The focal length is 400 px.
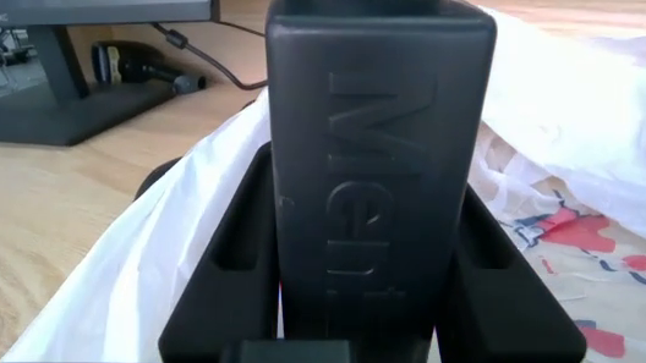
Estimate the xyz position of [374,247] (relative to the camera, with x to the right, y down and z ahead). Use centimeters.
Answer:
(1.0, 1.2, 7.5)

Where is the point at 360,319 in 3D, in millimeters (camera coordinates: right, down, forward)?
(8, 29, 85)

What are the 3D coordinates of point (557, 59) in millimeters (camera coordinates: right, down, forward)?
(137, -72, 231)

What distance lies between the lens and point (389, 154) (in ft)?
0.215

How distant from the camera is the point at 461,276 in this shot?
79 mm

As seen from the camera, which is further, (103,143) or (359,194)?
(103,143)

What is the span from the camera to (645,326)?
152 millimetres

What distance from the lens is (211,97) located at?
0.470 m

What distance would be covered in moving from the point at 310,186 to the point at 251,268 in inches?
0.98

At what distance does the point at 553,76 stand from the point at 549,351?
21.3cm

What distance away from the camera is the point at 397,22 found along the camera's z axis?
0.056m

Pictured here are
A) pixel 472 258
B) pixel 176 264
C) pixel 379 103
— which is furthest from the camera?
pixel 176 264

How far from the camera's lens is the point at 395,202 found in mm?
70

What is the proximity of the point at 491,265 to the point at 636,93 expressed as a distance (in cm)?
19.3

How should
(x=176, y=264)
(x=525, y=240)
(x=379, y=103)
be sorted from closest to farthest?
(x=379, y=103) < (x=176, y=264) < (x=525, y=240)

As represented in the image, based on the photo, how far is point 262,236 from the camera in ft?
0.291

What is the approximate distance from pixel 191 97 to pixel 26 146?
0.583 feet

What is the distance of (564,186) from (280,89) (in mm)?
217

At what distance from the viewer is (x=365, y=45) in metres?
0.057

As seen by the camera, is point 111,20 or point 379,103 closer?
point 379,103

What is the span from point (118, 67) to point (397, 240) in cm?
58.9

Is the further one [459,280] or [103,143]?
[103,143]

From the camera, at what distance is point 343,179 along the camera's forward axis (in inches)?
2.68
